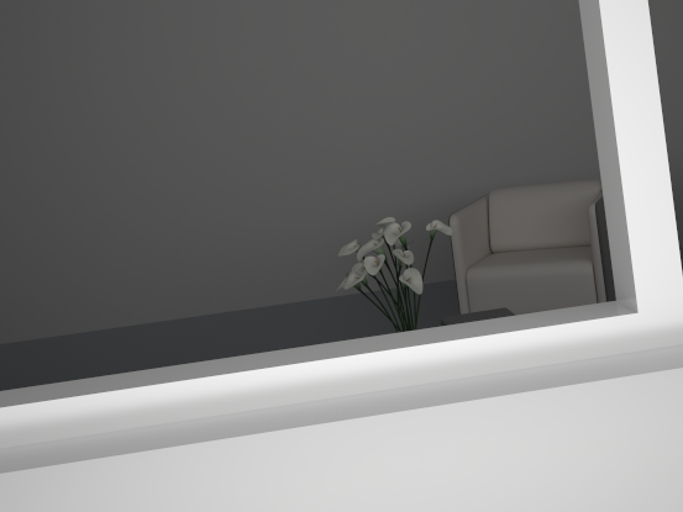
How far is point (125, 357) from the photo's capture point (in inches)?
255

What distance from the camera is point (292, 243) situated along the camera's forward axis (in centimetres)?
741

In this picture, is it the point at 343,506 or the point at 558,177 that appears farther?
the point at 558,177

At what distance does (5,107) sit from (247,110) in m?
1.57

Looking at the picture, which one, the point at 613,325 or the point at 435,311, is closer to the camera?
the point at 613,325

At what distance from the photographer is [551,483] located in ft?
6.90

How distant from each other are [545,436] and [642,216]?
54 centimetres

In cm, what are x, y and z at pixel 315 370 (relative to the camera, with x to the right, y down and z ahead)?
(-4, 17, 172)

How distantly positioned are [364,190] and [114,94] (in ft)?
5.87

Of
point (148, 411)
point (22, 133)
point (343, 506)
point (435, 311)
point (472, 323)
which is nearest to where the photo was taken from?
point (148, 411)

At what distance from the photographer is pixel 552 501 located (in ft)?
6.91

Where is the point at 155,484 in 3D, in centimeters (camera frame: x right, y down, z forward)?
(-33, 40, 205)

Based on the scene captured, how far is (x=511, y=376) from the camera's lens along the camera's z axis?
1.71 metres

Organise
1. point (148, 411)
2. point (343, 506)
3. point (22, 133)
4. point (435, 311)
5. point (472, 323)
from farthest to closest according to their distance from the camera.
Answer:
point (22, 133) → point (435, 311) → point (343, 506) → point (472, 323) → point (148, 411)

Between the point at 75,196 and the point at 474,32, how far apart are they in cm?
289

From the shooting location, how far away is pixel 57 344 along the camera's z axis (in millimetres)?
7105

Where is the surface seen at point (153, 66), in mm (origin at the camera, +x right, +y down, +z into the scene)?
(-1252, -1259, 7194)

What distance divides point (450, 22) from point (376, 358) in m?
5.86

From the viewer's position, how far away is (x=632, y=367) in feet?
5.47

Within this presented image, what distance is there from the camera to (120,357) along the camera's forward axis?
6487mm

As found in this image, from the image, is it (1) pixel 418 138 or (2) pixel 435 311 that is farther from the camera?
(1) pixel 418 138

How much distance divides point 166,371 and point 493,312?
3.18 m

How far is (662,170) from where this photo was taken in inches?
67.5
